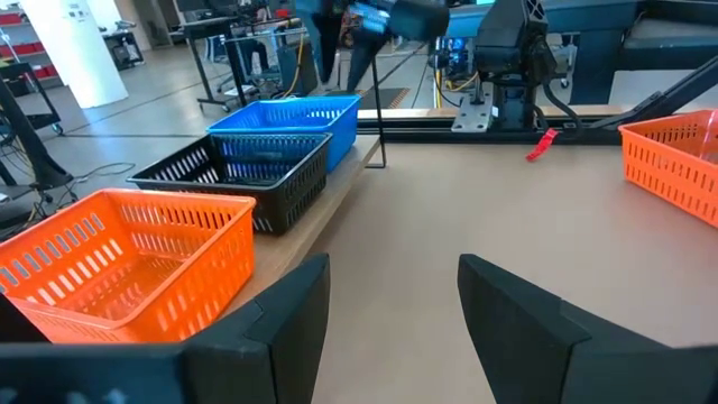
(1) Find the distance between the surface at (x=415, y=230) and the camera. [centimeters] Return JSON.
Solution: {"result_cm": 36.4}
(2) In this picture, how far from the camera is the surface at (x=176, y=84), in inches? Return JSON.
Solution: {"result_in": 201.6}
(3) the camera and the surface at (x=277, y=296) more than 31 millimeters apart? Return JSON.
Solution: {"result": true}
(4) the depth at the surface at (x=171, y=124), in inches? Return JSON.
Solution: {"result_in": 147.8}
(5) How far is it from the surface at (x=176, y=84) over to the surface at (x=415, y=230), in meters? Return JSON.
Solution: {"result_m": 5.732}
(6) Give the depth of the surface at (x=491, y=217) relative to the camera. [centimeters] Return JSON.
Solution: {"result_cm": 36.4}
